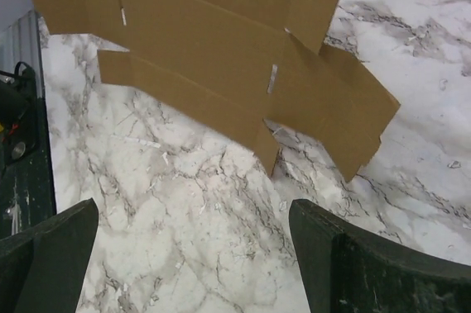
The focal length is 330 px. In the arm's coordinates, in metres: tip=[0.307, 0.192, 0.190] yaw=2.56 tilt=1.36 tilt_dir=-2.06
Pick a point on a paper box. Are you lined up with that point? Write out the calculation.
Paper box: at (223, 41)
Where the gripper would land, going straight down: (276, 263)
Error right in the picture ≈ -0.006 m
Error up in the picture ≈ 0.178 m
Picture right, in the arm's axes = (cos(yaw), sin(yaw)) = (cos(2.56), sin(2.56)) = (-0.836, 0.549)
Picture up, in the arm's axes = (-sin(yaw), cos(yaw)) = (-0.549, -0.836)
Move = error right · picture right + error up · picture up = -0.006 · (-0.836, 0.549) + 0.178 · (-0.549, -0.836) = (-0.093, -0.152) m
Goal = tip + move = (0.307, 0.192) + (-0.093, -0.152) = (0.214, 0.040) m
Length of the move = √((-0.093)² + (-0.152)²) = 0.178 m
Lined up (within 0.02 m)? 0.178 ≥ 0.02, so no
